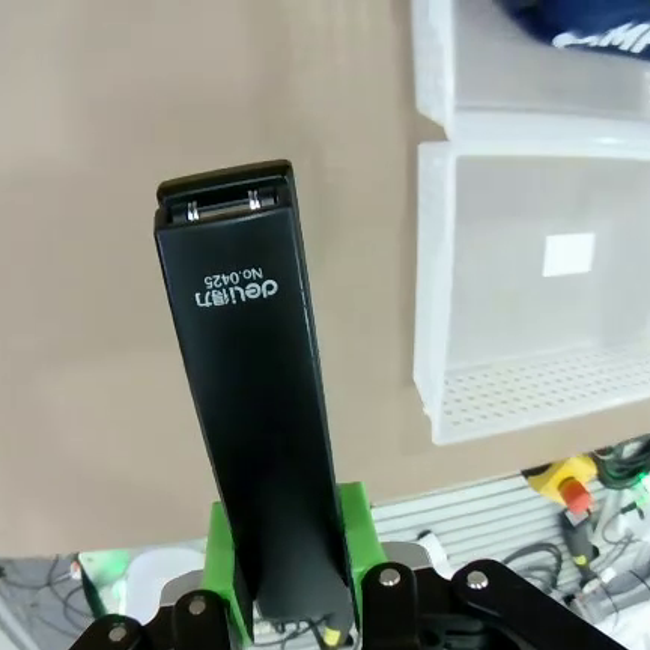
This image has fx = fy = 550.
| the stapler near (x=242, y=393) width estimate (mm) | 26 |
